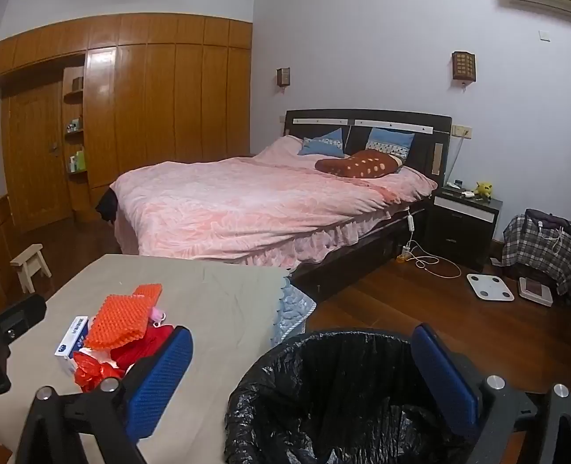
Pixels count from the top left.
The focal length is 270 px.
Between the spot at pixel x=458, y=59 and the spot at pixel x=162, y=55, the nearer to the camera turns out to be the spot at pixel x=458, y=59.
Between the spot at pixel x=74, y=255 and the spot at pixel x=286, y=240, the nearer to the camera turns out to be the spot at pixel x=286, y=240.
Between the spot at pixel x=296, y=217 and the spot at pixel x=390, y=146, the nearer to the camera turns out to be the spot at pixel x=296, y=217.
